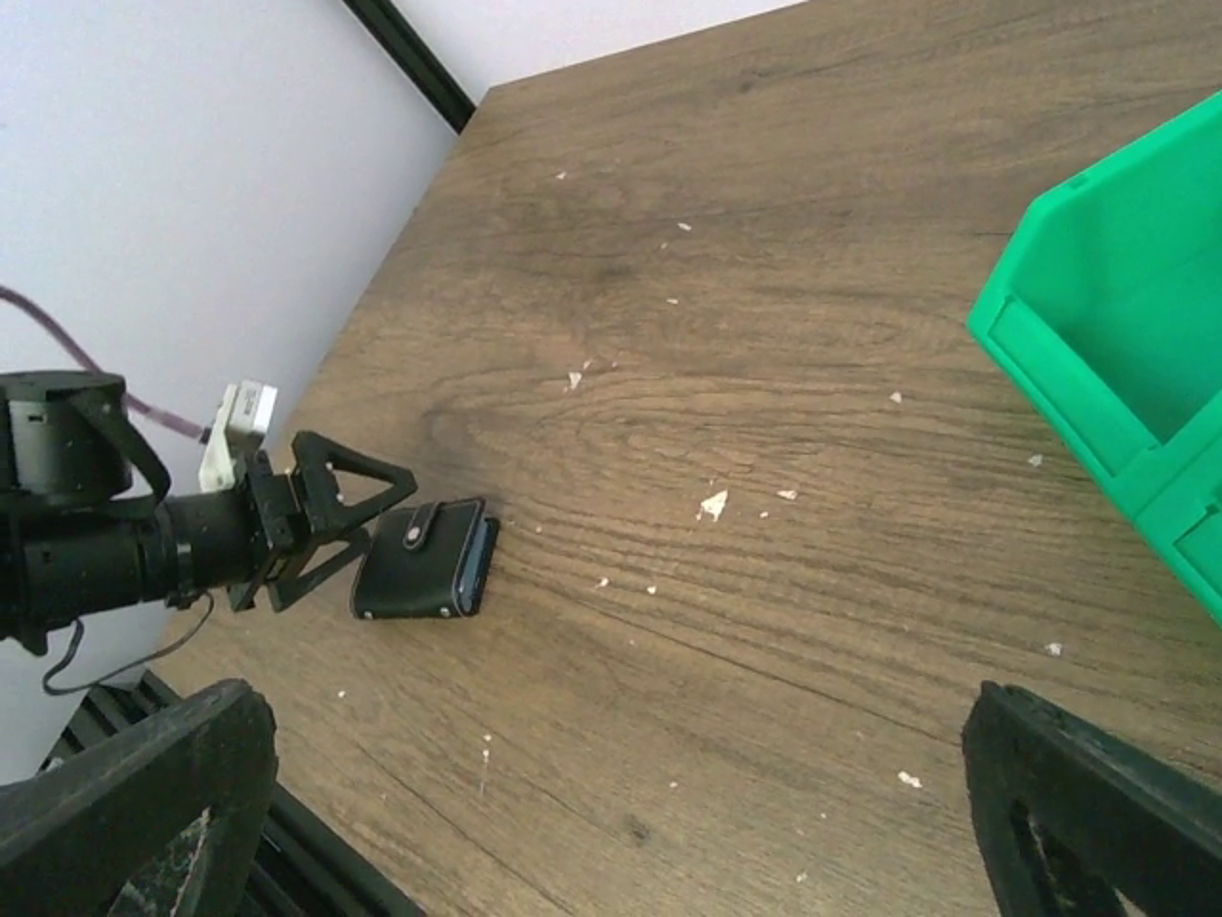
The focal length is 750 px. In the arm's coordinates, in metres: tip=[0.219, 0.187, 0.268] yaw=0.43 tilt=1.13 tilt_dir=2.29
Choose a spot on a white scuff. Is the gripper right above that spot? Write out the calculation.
White scuff: pixel (715, 505)
Spot straight below the gripper: (977, 895)
Gap right in the image ≈ -0.088 m
Gap up in the image ≈ 0.192 m
Image right, in the arm's axes = (cos(yaw), sin(yaw)) = (cos(0.43), sin(0.43)) = (0.909, 0.417)
Image up, in the arm's axes = (-sin(yaw), cos(yaw)) = (-0.417, 0.909)
Move = gap right × image right + gap up × image up = -0.088 × (0.909, 0.417) + 0.192 × (-0.417, 0.909) = (-0.160, 0.138) m
Goal = tip + move = (0.219, 0.187) + (-0.160, 0.138) = (0.059, 0.325) m
Length of the move = √((-0.160)² + 0.138²) = 0.211 m
Lined up (within 0.02 m)? 0.211 ≥ 0.02, so no
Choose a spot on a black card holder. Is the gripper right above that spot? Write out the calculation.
Black card holder: pixel (426, 562)
Spot straight below the gripper: (977, 895)
Gap right in the image ≈ -0.283 m
Gap up in the image ≈ 0.198 m
Image right, in the arm's axes = (cos(yaw), sin(yaw)) = (cos(0.43), sin(0.43)) = (0.909, 0.417)
Image up, in the arm's axes = (-sin(yaw), cos(yaw)) = (-0.417, 0.909)
Move = gap right × image right + gap up × image up = -0.283 × (0.909, 0.417) + 0.198 × (-0.417, 0.909) = (-0.340, 0.062) m
Goal = tip + move = (0.219, 0.187) + (-0.340, 0.062) = (-0.121, 0.249) m
Length of the move = √((-0.340)² + 0.062²) = 0.346 m
Lined up (within 0.02 m)? 0.346 ≥ 0.02, so no
